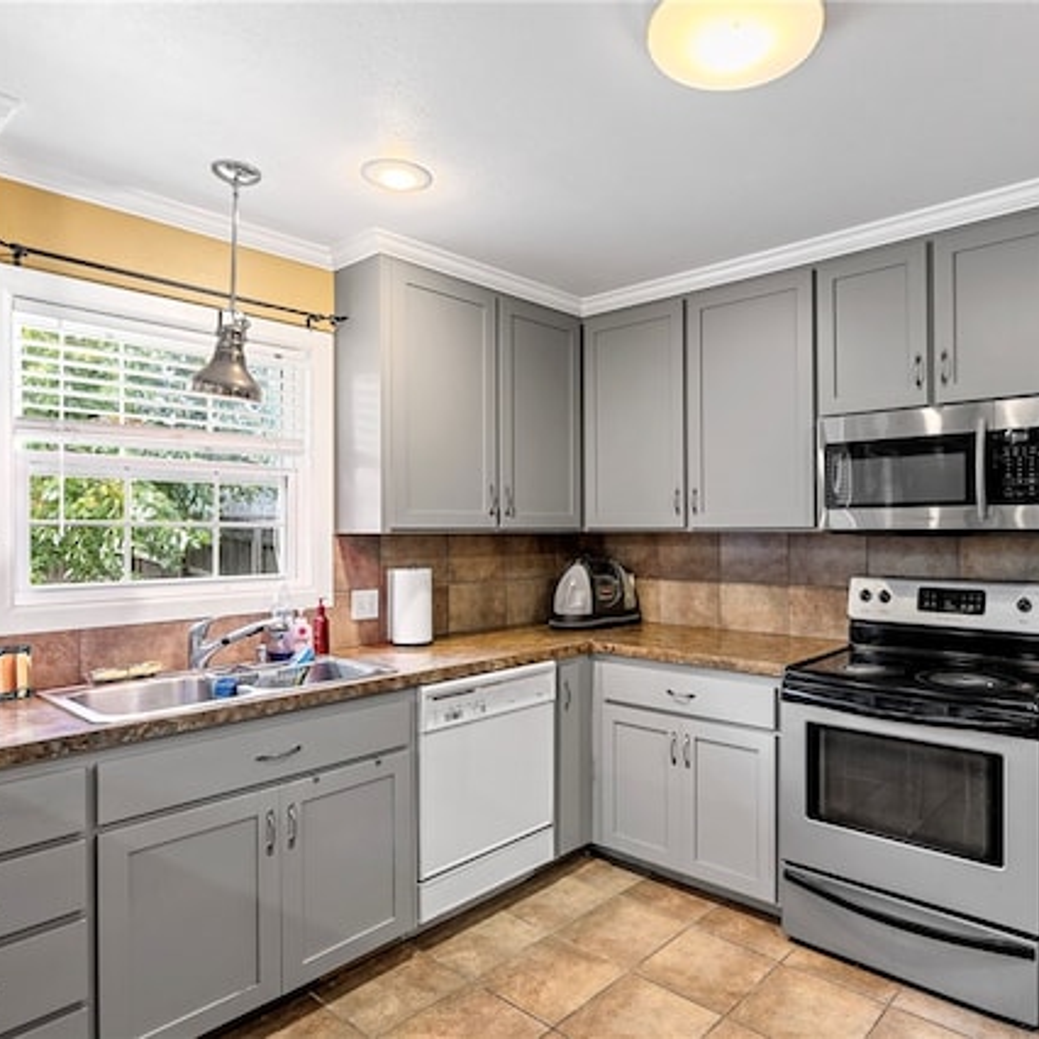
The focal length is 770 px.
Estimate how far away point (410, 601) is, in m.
2.904
